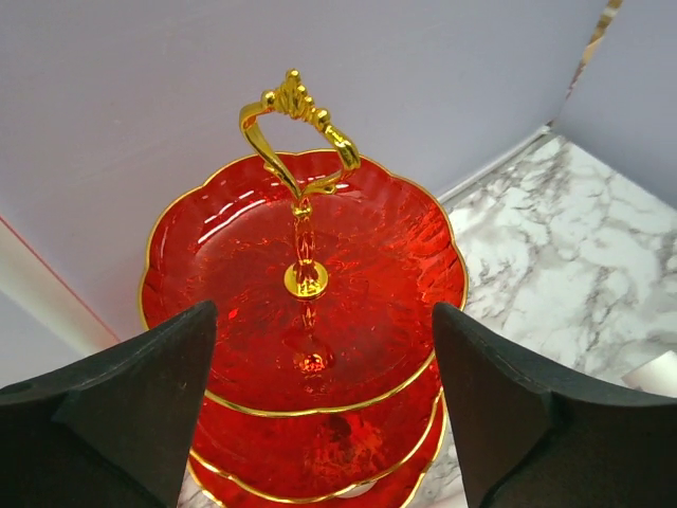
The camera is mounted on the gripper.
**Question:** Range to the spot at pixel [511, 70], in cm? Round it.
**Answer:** 50

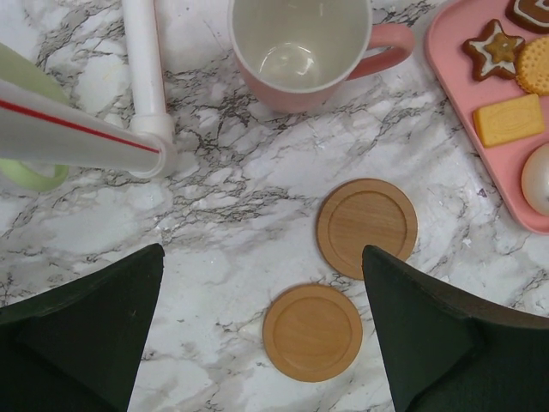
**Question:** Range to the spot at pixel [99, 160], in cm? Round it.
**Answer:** 17

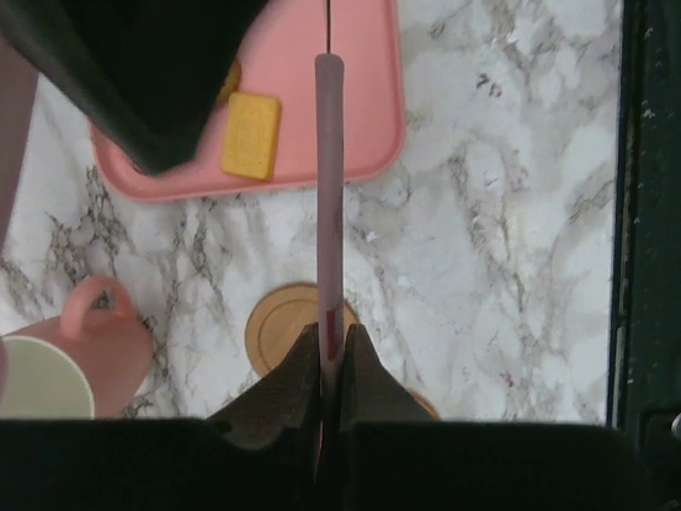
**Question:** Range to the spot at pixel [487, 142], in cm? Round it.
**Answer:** 34

